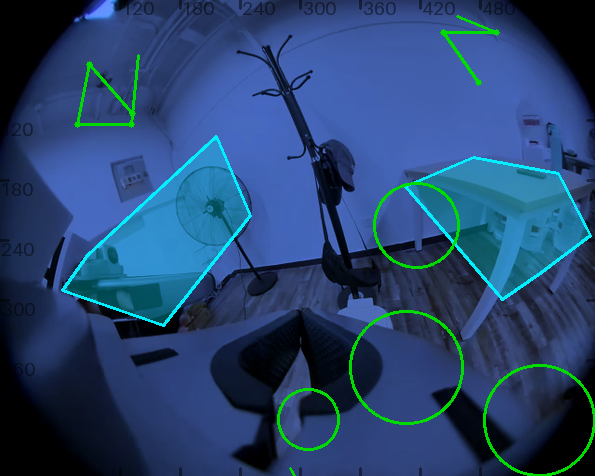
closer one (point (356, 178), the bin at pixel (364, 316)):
the bin at pixel (364, 316)
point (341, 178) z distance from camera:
65.2 centimeters
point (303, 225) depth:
149.5 centimeters
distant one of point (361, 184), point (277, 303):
point (277, 303)
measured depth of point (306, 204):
137.6 centimeters
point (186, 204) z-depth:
114.3 centimeters
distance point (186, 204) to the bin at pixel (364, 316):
164.1 centimeters
